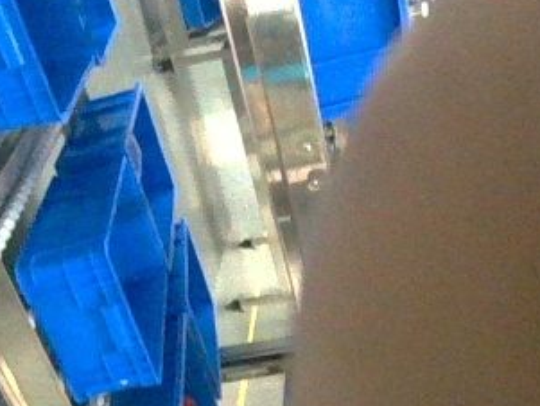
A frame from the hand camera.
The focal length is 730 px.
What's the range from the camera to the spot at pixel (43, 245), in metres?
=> about 1.375 metres
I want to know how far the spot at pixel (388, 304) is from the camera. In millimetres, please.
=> about 60 millimetres
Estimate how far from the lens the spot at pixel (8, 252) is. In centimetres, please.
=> about 135.2 centimetres
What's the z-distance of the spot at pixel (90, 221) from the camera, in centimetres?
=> about 139.8 centimetres
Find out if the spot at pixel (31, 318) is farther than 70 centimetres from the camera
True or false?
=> true
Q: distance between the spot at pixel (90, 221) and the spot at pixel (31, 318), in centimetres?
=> about 20.8 centimetres
